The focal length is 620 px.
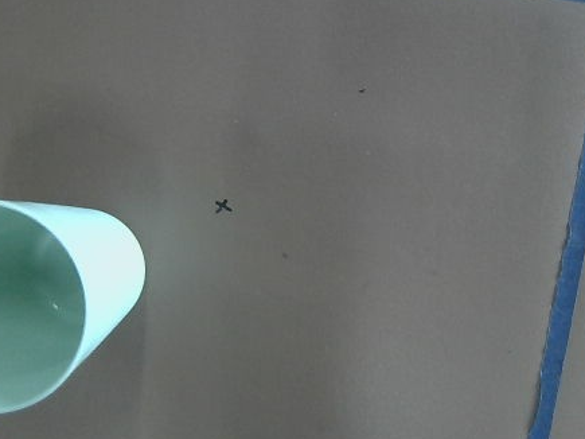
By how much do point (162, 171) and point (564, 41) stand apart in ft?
0.64

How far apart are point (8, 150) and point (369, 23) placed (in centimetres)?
18.1

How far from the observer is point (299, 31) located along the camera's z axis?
0.935 feet

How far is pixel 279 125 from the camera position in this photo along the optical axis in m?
0.29

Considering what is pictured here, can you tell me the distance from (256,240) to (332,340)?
0.196ft

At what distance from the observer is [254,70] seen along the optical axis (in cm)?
29.0

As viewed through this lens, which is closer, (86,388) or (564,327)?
(564,327)

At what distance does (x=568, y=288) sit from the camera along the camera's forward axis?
28.0 centimetres

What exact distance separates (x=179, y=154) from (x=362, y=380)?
0.14 metres

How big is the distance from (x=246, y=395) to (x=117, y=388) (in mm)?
63

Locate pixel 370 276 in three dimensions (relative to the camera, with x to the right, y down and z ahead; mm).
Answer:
(37, 27, 292)

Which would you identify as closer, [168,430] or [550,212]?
[550,212]

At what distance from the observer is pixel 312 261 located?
0.29 meters

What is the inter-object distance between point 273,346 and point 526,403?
0.12 m

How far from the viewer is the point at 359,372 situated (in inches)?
11.69

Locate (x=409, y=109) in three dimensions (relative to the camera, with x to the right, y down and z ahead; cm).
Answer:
(5.4, -5.1, 28.2)

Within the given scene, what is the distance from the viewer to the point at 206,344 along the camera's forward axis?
1.002 feet

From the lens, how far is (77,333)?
0.30m

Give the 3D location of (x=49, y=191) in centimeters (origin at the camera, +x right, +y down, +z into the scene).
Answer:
(-11.6, -1.3, 30.8)

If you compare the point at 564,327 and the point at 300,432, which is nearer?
the point at 564,327

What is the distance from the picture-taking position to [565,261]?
0.915ft
